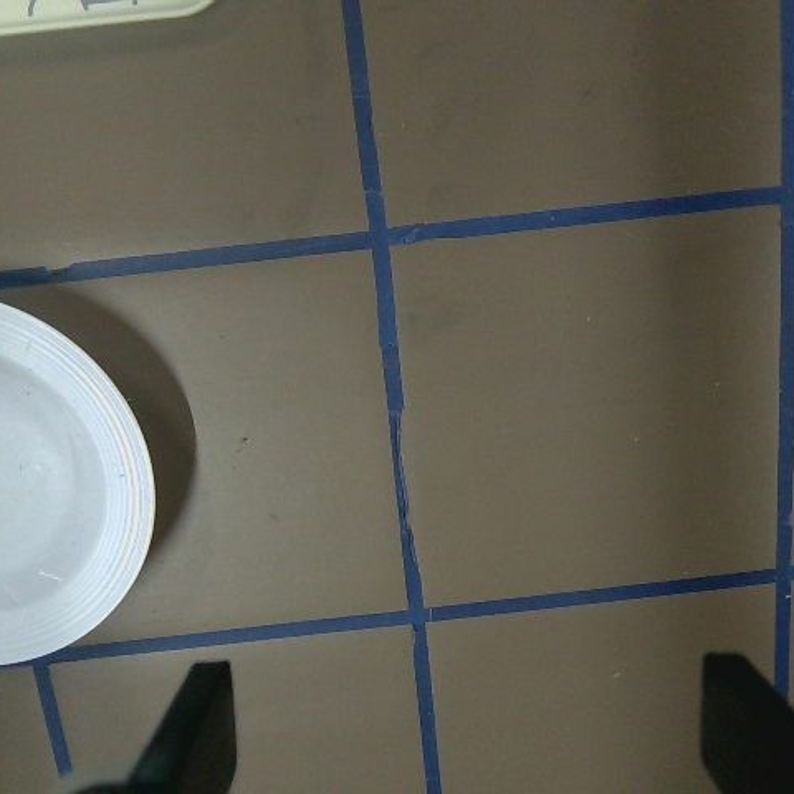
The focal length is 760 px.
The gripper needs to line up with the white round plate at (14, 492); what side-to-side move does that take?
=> 247 millimeters left
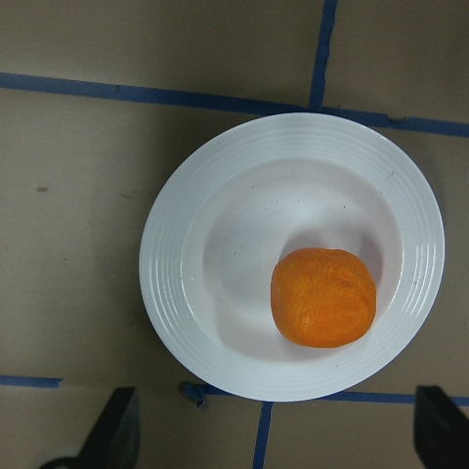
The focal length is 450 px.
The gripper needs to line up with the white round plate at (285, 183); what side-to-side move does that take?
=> 25 millimeters right
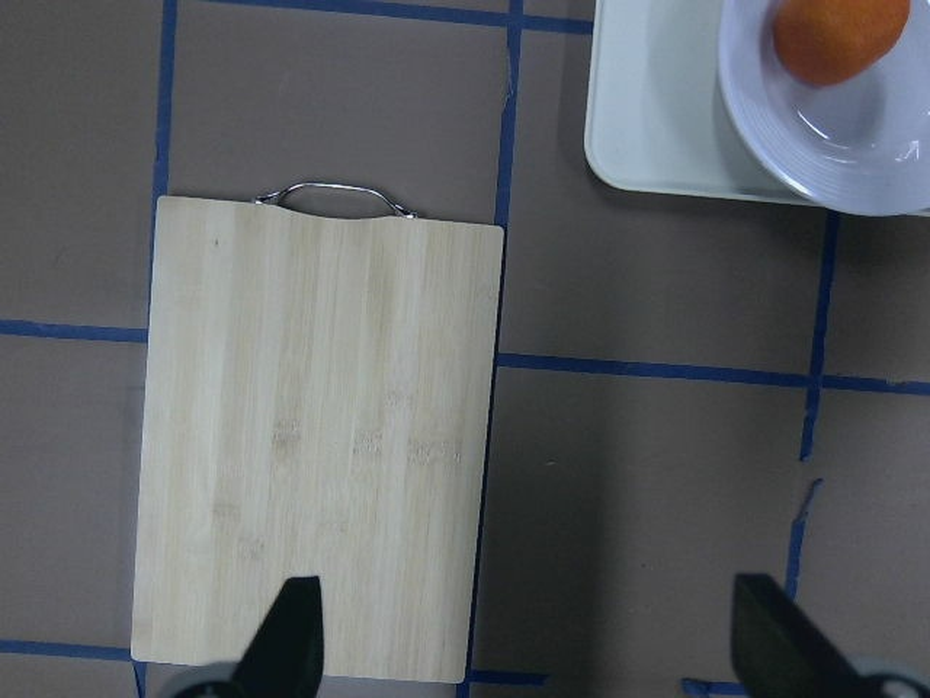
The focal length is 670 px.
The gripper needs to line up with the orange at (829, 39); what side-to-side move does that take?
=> 219 millimeters right
